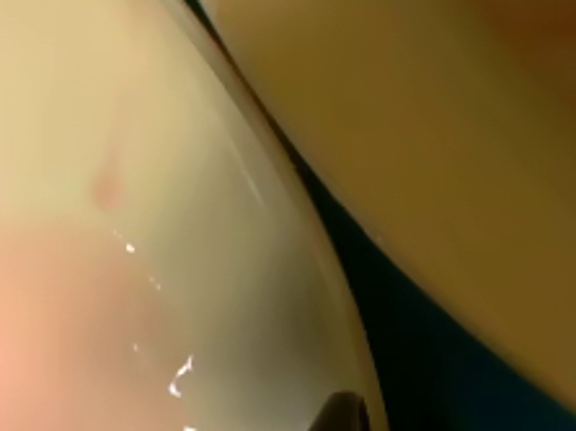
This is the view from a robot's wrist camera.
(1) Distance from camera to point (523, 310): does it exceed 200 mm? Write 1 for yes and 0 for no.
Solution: 0
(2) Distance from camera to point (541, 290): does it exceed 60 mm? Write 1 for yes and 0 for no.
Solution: 1
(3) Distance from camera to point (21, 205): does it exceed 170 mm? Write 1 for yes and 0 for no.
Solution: 0
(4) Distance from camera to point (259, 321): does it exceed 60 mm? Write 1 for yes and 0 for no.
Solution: 1
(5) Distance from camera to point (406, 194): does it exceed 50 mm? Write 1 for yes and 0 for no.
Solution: 1
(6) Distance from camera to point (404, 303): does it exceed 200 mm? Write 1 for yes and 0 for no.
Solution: 0
